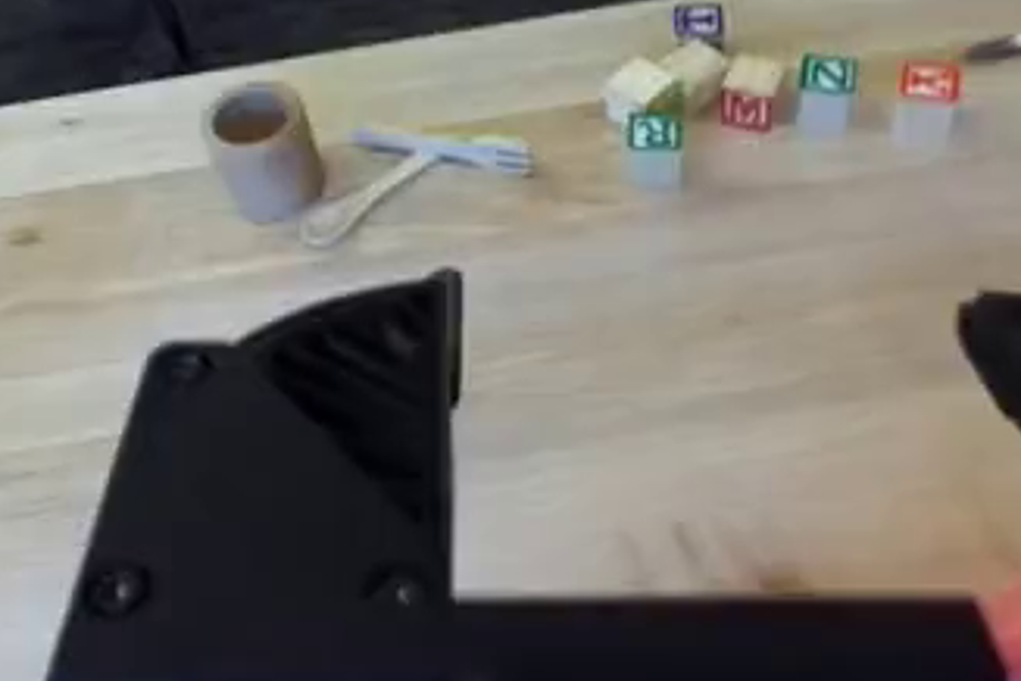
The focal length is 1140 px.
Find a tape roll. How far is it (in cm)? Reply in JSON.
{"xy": [266, 164], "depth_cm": 63.1}
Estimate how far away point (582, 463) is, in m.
0.529
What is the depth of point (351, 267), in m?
0.625
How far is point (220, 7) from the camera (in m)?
2.325
